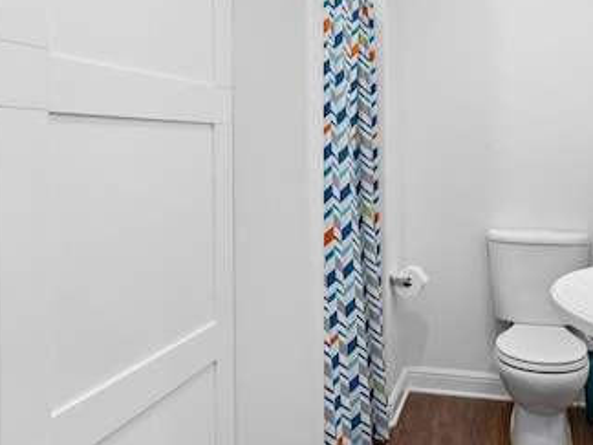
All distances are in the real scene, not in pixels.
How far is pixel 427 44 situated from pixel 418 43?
0.15ft

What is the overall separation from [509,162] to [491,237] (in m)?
0.35

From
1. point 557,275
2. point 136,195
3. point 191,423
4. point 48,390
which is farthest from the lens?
point 557,275

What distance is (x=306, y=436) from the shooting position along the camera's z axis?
1586 millimetres

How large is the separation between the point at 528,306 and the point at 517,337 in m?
0.23

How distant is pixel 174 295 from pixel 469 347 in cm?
177

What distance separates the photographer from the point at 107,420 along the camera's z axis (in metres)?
1.17

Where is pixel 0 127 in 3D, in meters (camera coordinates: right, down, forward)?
(-0.40, -0.14, 0.88)

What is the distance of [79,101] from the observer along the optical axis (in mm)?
1043

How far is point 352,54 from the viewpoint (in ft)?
6.64

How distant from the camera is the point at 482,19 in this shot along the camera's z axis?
8.35 ft

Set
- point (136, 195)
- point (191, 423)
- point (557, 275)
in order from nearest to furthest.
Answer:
point (136, 195), point (191, 423), point (557, 275)

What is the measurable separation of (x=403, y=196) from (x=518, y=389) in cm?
98

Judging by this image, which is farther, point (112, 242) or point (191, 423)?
point (191, 423)

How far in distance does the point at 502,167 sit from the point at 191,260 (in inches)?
66.1

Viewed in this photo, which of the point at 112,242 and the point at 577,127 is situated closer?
the point at 112,242

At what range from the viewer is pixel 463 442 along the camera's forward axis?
2.35 meters

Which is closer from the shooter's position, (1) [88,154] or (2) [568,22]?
(1) [88,154]

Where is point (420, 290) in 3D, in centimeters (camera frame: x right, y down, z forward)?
(53, 28, 257)

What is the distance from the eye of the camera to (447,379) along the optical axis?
2.77 meters

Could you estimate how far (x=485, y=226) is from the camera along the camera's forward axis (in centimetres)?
265

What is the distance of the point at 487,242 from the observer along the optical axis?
8.57 feet

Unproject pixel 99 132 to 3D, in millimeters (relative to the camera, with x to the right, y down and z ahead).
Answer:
(-339, -163, 1110)
